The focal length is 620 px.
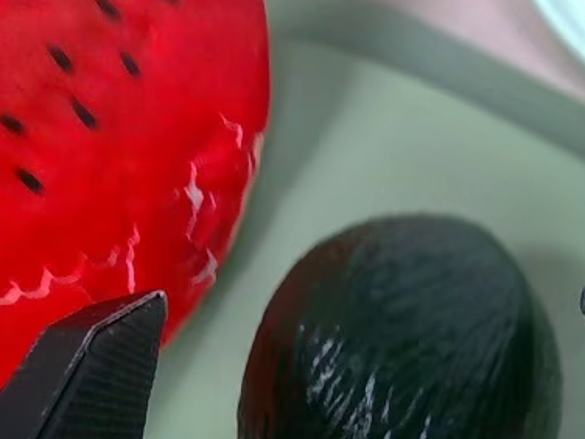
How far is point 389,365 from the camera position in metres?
0.089

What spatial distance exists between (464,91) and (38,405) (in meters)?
0.134

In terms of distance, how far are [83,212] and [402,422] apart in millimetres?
80

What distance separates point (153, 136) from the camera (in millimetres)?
139

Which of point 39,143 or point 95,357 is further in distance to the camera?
point 39,143

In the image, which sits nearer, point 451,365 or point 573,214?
point 451,365

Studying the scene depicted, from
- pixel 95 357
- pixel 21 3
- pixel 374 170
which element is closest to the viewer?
pixel 95 357

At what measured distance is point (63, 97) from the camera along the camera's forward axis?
0.412ft

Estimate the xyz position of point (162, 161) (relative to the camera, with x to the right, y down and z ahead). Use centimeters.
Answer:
(-2.9, -1.3, 14.1)

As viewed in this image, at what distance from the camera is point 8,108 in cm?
11.9

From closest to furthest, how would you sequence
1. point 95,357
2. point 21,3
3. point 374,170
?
point 95,357 < point 21,3 < point 374,170

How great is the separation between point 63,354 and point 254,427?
1.47 inches

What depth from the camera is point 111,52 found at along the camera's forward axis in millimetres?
132

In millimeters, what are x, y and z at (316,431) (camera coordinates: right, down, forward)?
(4, 31, 88)

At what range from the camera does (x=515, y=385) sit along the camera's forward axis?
0.310 feet

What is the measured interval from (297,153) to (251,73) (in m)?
0.026

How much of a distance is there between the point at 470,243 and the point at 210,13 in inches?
3.23

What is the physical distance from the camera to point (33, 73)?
0.399 ft

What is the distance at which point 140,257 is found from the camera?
0.139 m

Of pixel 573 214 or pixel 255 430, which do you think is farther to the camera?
pixel 573 214

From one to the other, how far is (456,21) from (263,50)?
0.187 ft

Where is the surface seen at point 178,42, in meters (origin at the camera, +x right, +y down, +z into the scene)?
(-0.026, -0.040, 0.142)

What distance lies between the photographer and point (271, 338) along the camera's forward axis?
104 millimetres
